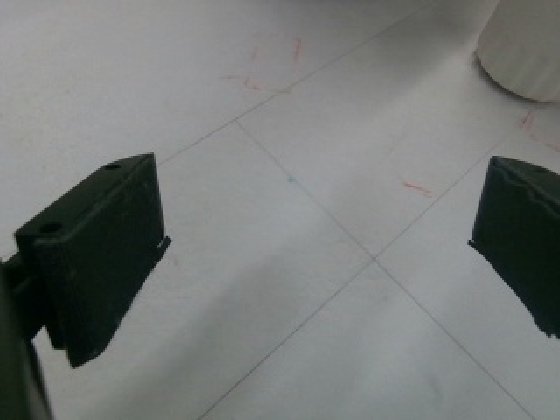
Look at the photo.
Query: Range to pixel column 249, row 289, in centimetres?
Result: 14.4 centimetres, roughly.
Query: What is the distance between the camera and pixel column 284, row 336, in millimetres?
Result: Estimated at 136 millimetres.
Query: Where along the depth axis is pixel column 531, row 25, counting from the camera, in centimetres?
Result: It's roughly 16.7 centimetres from the lens.
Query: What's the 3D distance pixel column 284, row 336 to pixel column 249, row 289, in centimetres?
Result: Estimated: 2.2 centimetres.
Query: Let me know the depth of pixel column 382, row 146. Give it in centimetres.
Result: It's roughly 18.0 centimetres from the lens.
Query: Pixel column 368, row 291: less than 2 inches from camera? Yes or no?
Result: No
